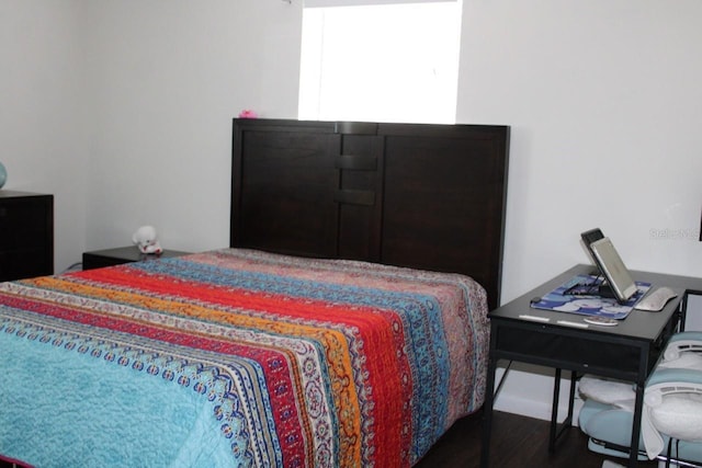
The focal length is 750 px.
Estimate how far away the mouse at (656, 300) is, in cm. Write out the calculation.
Opposite edges: (642, 311), (670, 287)
Real span ≈ 13.1 cm
Span in the image = √((670 - 642)² + (311 - 287)²) = 37 px
Distance = focal length · real span / span in the image = 750 · 13.1 / 37 = 265.5 cm
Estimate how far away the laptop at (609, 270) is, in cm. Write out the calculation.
Opposite edges: (588, 230), (630, 298)
Real span ≈ 29.8 cm
Span in the image = √((630 - 588)² + (298 - 230)²) = 80 px
Distance = focal length · real span / span in the image = 750 · 29.8 / 80 = 279.4 cm
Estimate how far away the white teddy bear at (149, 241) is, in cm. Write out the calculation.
Opposite edges: (132, 240), (159, 240)
Real span ≈ 15.4 cm
Span in the image = 159 - 132 = 27 px
Distance = focal length · real span / span in the image = 750 · 15.4 / 27 = 427.8 cm
